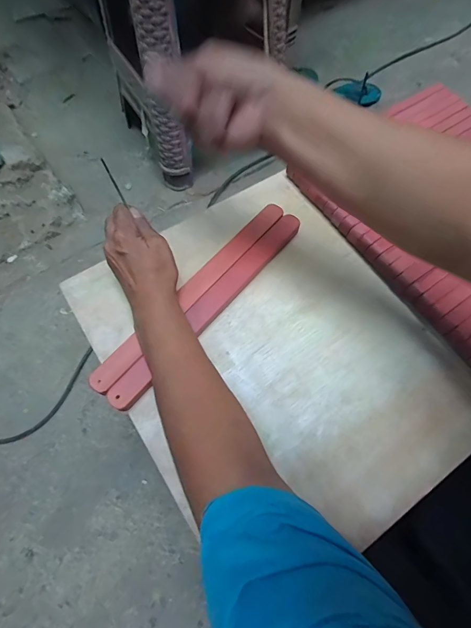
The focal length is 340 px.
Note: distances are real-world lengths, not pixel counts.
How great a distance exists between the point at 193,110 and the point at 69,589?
2.302 feet

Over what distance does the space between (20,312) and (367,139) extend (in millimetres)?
759

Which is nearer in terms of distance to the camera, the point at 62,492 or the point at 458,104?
the point at 458,104

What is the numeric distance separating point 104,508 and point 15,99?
3.913 feet

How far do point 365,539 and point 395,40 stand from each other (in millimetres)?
1513

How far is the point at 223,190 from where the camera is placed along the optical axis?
2.861ft

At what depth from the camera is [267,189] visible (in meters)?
0.453

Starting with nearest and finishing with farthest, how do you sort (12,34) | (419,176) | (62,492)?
(419,176) → (62,492) → (12,34)

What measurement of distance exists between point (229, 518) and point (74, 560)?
52.7cm

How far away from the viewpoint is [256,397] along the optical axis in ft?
1.150

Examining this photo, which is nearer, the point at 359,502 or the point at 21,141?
the point at 359,502

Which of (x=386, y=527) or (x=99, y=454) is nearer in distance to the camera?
(x=386, y=527)

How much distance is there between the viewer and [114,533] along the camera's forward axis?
56.7 cm

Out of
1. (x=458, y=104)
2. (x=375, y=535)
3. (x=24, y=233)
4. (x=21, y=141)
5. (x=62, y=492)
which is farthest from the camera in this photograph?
(x=21, y=141)

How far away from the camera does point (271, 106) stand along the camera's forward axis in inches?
10.50

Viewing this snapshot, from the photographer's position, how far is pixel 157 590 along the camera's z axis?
54.0 centimetres

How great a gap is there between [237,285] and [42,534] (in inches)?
21.76

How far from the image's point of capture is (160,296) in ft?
1.091

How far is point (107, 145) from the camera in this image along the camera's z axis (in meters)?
0.966

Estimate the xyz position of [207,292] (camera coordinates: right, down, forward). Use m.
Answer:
(-0.032, -0.025, 0.388)

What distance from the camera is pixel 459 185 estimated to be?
232 millimetres

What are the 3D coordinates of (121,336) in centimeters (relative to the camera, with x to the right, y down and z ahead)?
(-12.9, 2.6, 37.7)

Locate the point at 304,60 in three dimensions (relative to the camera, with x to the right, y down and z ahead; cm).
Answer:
(22.6, -83.5, 113.4)
